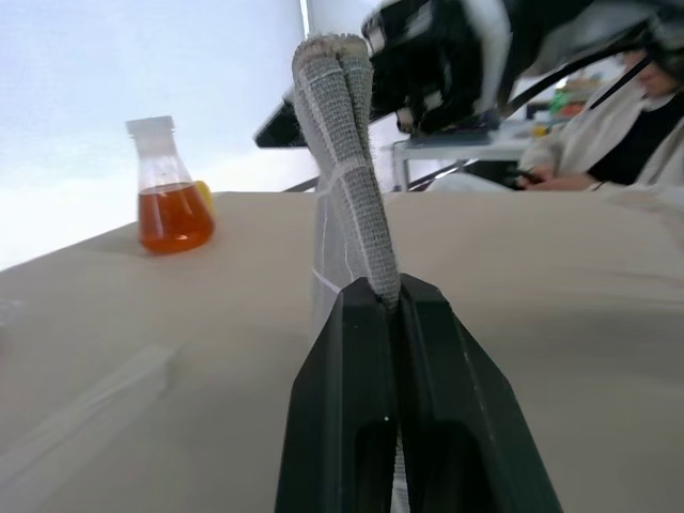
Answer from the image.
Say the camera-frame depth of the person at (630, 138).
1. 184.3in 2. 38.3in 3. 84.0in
2.

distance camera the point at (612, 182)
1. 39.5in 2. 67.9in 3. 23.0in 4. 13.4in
1.

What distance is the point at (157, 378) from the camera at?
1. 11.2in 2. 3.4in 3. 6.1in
1.

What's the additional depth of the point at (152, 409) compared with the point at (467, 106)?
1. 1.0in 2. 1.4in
2.

